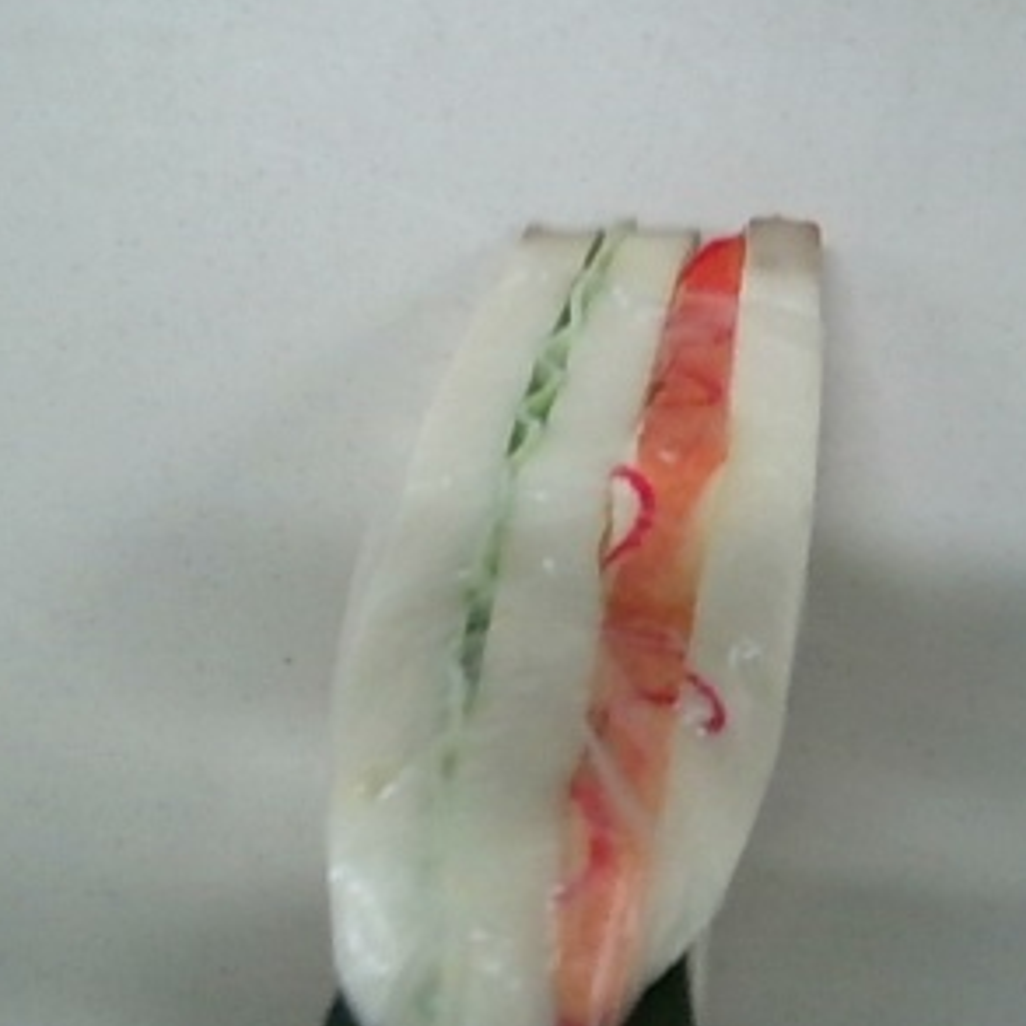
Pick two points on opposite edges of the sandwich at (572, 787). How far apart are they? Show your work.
Physical size ≈ 4.5 cm
Opposite edges: (329, 747), (754, 818)
Size in the image = sqrt((754 - 329)^2 + (818 - 747)^2) = 431 px
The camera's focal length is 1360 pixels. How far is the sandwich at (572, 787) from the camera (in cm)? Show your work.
Distance = focal length * physical size / size in the image = 1360 * 4.5 / 431 = 14.2 cm
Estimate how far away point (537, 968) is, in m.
0.122
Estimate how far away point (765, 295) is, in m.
0.188
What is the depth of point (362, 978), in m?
0.129
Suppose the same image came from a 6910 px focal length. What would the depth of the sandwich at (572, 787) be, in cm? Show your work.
Distance = focal length * physical size / size in the image = 6910 * 4.5 / 431 = 72.1 cm
